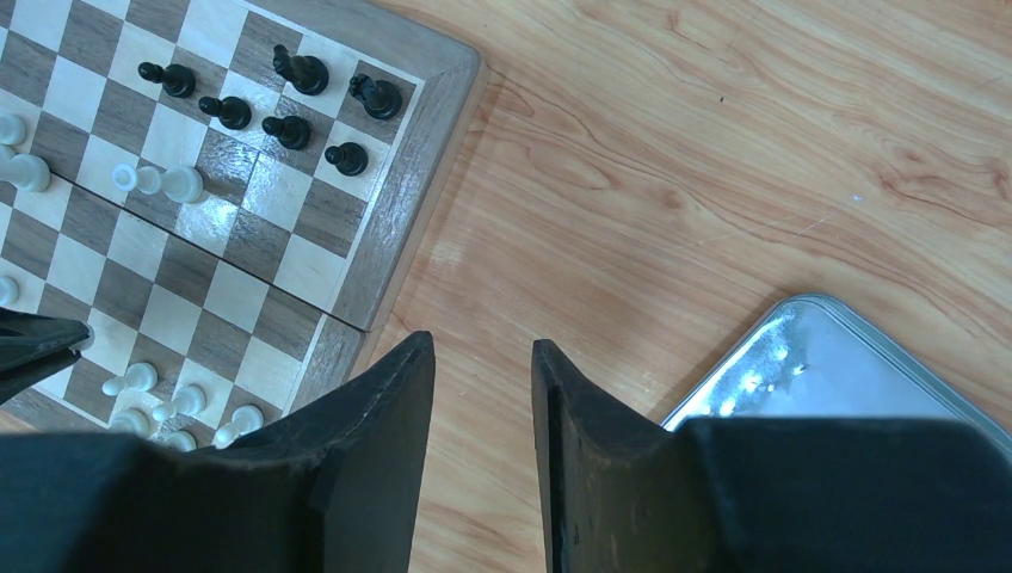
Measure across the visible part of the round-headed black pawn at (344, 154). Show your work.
Actual size: about 1.7 cm
Edge pixels: (334, 145), (363, 170)
Apparent size = sqrt((363 - 334)^2 + (170 - 145)^2) = 38 px
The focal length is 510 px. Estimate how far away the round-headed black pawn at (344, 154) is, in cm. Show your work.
Distance from the camera = focal length * actual size / apparent size = 510 * 1.7 / 38 = 22.8 cm
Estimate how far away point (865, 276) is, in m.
0.239
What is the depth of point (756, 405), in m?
0.250
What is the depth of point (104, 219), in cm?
26.8
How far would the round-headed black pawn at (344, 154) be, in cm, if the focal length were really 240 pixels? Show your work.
Distance from the camera = focal length * actual size / apparent size = 240 * 1.7 / 38 = 10.7 cm
